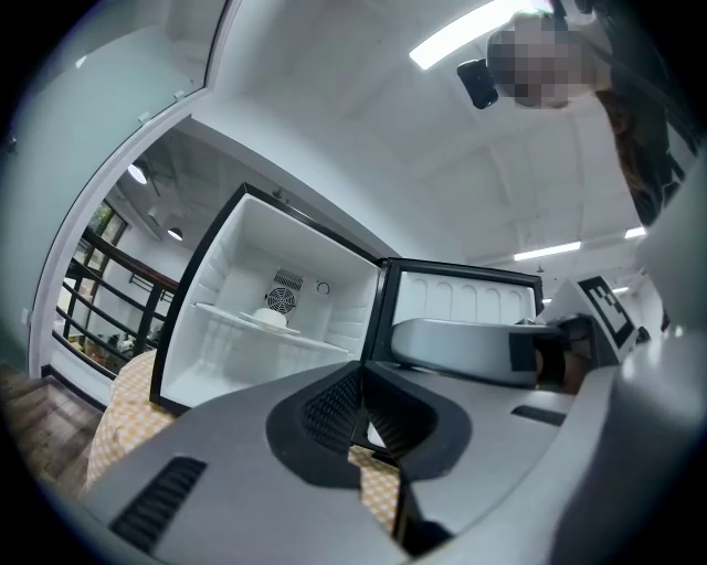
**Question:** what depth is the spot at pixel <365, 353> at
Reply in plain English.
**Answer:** It's 37.4 centimeters away.

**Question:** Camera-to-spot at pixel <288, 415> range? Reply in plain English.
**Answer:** Somewhere near 5.1 centimeters.

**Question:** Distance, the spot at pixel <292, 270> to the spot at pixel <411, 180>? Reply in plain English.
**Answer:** Close to 286.0 centimeters.

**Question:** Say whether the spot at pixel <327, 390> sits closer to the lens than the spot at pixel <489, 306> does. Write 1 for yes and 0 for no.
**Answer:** 1

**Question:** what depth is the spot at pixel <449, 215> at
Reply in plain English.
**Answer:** About 293.6 centimeters from the camera.

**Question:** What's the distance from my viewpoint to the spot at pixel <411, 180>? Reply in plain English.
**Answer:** 251.4 centimeters or so.

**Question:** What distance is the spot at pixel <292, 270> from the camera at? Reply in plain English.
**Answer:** 52.3 centimeters from the camera.

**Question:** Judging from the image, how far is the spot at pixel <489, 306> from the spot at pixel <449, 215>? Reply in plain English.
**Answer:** Looks like 332.8 centimeters.

